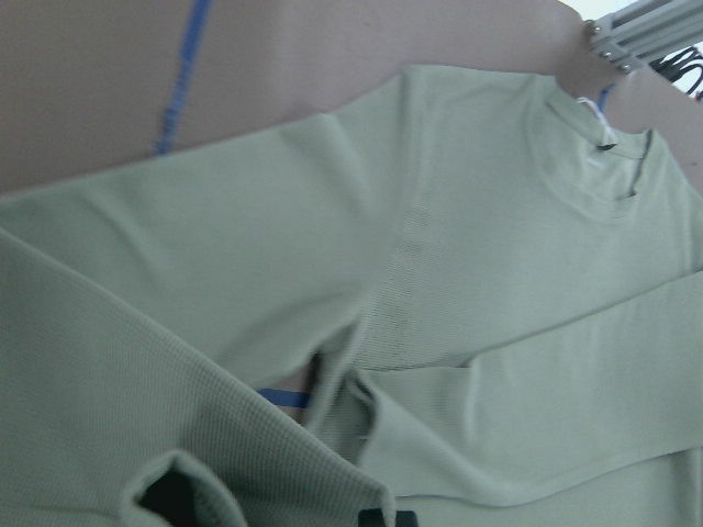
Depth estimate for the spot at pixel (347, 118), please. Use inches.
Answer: 14.9
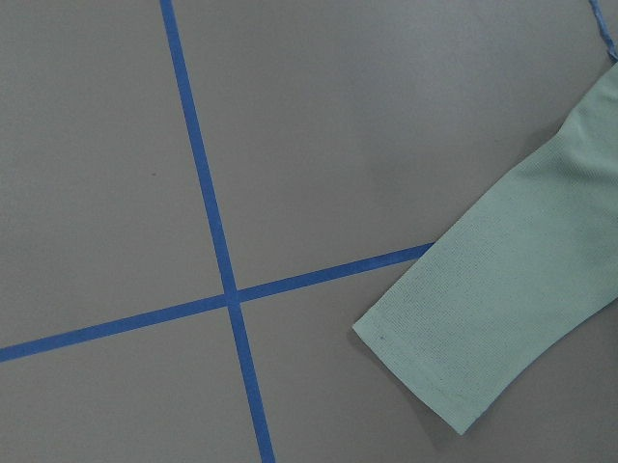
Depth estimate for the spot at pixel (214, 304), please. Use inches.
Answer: 14.0
